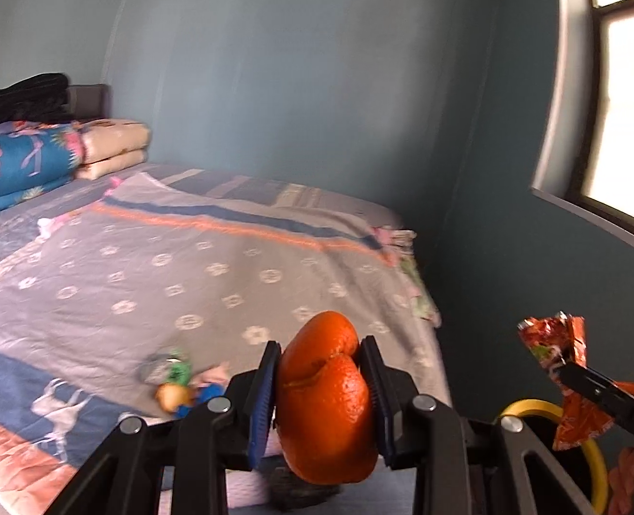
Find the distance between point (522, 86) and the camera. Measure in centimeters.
Its depth is about 91.7 centimeters.
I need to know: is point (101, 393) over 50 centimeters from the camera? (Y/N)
N.
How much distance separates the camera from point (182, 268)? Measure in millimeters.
656 millimeters or so.
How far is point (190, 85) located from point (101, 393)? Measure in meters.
About 1.951 meters apart.
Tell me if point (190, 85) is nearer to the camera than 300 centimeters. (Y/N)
Y.
